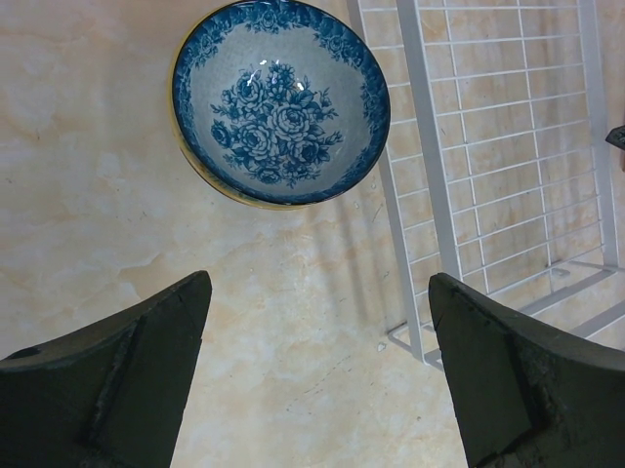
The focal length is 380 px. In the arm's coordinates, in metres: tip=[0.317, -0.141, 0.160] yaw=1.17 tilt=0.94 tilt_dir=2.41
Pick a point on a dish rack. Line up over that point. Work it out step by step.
Dish rack: at (552, 265)
Going straight down, the gripper lands at: (241, 259)
Offset right in the picture: about 0.358 m
Offset up in the picture: about -0.019 m
Picture right, in the arm's axes = (cos(yaw), sin(yaw)) = (cos(1.17), sin(1.17)) = (0.390, 0.921)
Picture up, in the arm's axes = (-sin(yaw), cos(yaw)) = (-0.921, 0.390)
Move = offset right * picture right + offset up * picture up = 0.358 * (0.390, 0.921) + (-0.019) * (-0.921, 0.390) = (0.157, 0.322) m
Goal = tip + move = (0.317, -0.141) + (0.157, 0.322) = (0.474, 0.181) m
Length of the move = sqrt(0.157^2 + 0.322^2) = 0.358 m
Lined up to begin with (within 0.02 m)? 0.358 >= 0.02, so no
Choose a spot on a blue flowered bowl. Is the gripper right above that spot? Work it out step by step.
Blue flowered bowl: at (280, 93)
Going straight down, the gripper lands at: (241, 259)
Offset right in the picture: about 0.015 m
Offset up in the picture: about 0.111 m
Picture right, in the arm's axes = (cos(yaw), sin(yaw)) = (cos(1.17), sin(1.17)) = (0.390, 0.921)
Picture up, in the arm's axes = (-sin(yaw), cos(yaw)) = (-0.921, 0.390)
Move = offset right * picture right + offset up * picture up = 0.015 * (0.390, 0.921) + 0.111 * (-0.921, 0.390) = (-0.096, 0.057) m
Goal = tip + move = (0.317, -0.141) + (-0.096, 0.057) = (0.221, -0.084) m
Length of the move = sqrt((-0.096)^2 + 0.057^2) = 0.112 m
Lined up (within 0.02 m)? 0.112 >= 0.02, so no
